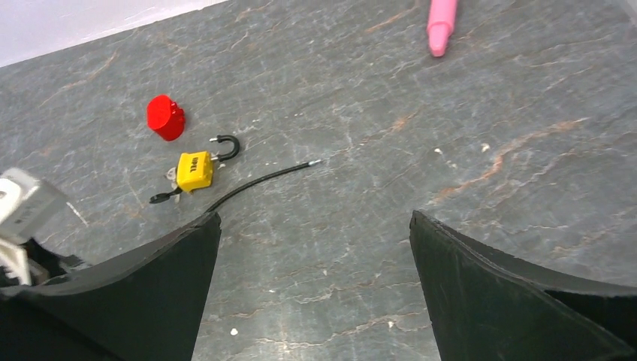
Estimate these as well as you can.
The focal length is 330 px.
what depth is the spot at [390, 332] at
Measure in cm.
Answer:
29.2
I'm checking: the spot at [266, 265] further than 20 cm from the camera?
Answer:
Yes.
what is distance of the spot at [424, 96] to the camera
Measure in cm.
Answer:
38.8
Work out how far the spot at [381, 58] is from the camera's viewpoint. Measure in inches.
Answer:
17.0
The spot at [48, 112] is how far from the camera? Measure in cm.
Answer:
58.6
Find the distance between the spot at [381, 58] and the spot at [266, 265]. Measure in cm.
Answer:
30.2
